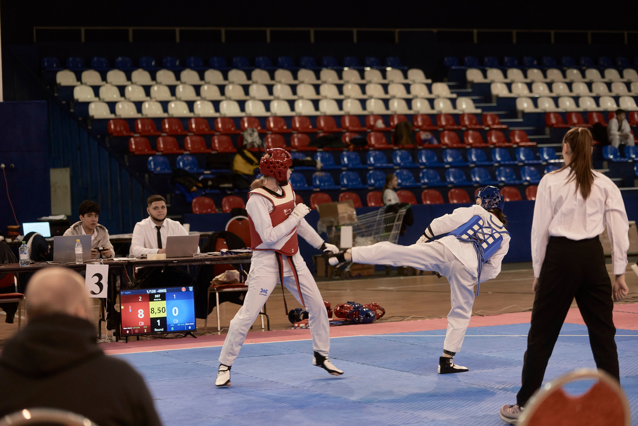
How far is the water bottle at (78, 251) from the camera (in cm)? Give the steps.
Opposite edges: (77, 239), (79, 263)
Actual size ~ 21.6 cm
Apparent size = sqrt((79 - 77)**2 + (263 - 239)**2) = 24 px
Focal length ~ 1770 px
Distance = focal length * actual size / apparent size = 1770 * 21.6 / 24 = 1593.0 cm
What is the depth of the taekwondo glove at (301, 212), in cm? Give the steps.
Opposite edges: (305, 205), (296, 217)
Actual size ~ 10.9 cm
Apparent size = sqrt((305 - 296)**2 + (217 - 205)**2) = 15 px
Distance = focal length * actual size / apparent size = 1770 * 10.9 / 15 = 1286.2 cm
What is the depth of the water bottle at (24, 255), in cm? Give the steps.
Opposite edges: (23, 241), (25, 266)
Actual size ~ 22.6 cm
Apparent size = sqrt((25 - 23)**2 + (266 - 241)**2) = 25 px
Distance = focal length * actual size / apparent size = 1770 * 22.6 / 25 = 1600.1 cm
